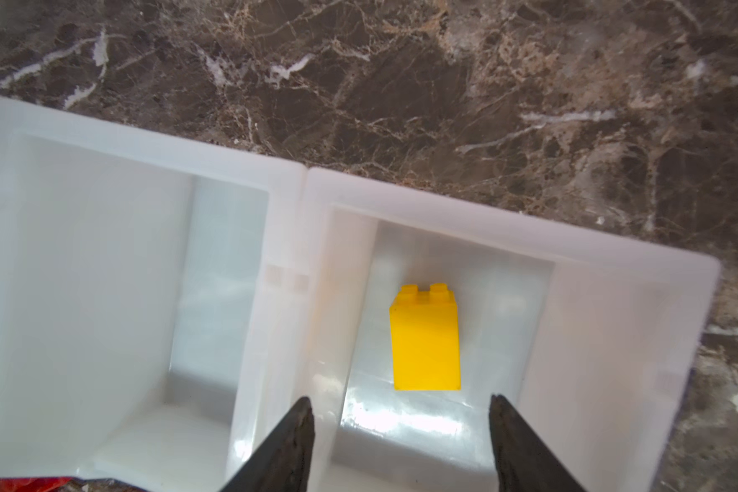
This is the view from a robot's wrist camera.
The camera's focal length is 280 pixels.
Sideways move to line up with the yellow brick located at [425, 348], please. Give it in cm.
Right: 1.3 cm

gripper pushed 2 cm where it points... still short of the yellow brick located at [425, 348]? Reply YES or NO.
YES

